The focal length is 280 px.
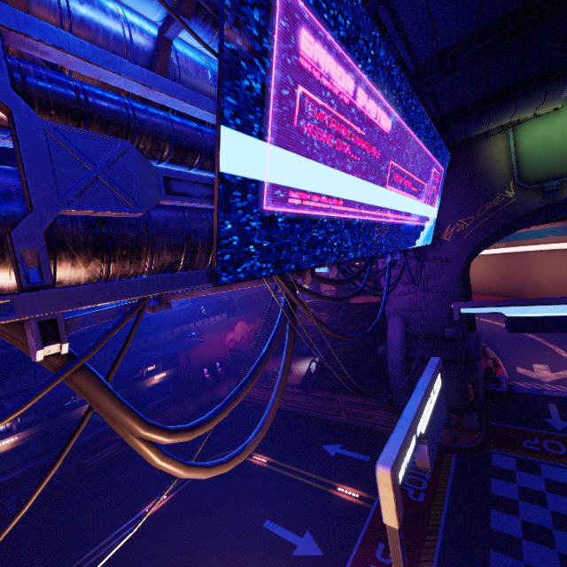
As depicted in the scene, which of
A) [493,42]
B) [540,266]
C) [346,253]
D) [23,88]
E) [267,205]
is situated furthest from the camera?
[540,266]

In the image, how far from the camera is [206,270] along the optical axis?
336cm

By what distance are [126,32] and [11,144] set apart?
2100mm

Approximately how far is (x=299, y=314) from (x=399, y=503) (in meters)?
30.5

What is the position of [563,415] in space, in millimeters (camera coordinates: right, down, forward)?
(15960, 7563, 16188)

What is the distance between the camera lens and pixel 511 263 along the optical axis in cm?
3956

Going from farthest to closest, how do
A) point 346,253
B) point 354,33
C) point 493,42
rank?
1. point 493,42
2. point 346,253
3. point 354,33

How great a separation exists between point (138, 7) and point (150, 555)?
686 inches

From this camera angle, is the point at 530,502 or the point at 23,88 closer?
the point at 23,88

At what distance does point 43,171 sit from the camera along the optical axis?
88.6 inches

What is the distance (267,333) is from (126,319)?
34979mm

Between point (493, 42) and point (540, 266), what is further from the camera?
point (540, 266)

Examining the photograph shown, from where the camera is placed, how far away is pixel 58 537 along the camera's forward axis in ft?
44.6

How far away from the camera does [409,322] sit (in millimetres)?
19344

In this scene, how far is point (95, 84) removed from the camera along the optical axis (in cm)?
368

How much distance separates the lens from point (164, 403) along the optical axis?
85.1 feet

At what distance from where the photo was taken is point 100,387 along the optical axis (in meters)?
3.03

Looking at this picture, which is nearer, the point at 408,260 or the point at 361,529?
the point at 361,529

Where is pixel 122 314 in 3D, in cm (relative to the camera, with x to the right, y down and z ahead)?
(-198, 38, 350)

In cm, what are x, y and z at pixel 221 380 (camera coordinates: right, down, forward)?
(-656, 1020, 2980)

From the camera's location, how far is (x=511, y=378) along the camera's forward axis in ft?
69.4

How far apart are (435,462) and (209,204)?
1702 cm

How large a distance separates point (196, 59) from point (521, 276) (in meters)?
47.8
